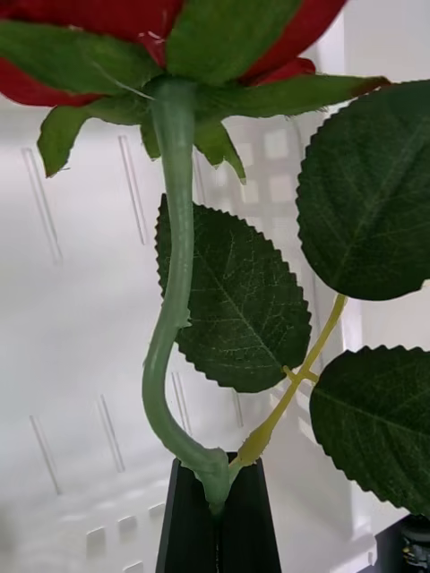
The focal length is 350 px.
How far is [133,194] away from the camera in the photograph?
0.25 metres

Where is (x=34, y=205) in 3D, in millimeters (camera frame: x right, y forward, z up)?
(-115, 228, 54)

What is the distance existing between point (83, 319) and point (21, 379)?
6.1cm

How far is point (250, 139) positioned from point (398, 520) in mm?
480

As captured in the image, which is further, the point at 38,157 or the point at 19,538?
the point at 19,538

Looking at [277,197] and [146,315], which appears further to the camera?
[146,315]

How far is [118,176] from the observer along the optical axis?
240mm

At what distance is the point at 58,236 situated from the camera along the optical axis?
0.778ft

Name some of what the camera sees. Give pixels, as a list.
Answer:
- clear plastic box (81, 358)

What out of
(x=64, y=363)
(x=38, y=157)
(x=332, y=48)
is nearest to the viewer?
(x=332, y=48)

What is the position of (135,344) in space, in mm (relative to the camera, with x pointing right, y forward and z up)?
(-57, 271, -44)

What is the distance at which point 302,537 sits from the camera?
249 mm

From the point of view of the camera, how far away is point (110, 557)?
0.858 feet

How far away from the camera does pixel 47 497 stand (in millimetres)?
275

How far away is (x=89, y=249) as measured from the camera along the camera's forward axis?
245 mm

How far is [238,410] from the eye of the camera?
31.4 cm

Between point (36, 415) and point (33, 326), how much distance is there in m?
0.07
